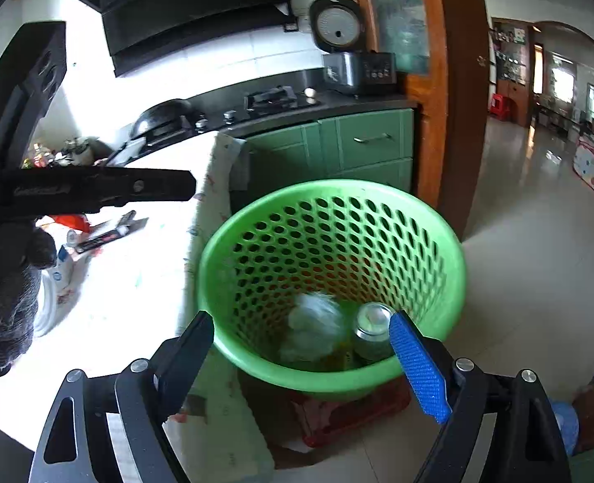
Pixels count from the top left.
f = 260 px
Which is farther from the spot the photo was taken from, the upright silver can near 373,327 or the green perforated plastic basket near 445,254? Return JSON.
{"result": "upright silver can"}
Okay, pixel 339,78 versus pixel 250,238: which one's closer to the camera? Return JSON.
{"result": "pixel 250,238"}
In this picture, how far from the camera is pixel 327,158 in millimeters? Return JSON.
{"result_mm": 874}
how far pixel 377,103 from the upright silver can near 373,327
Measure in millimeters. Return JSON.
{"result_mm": 794}
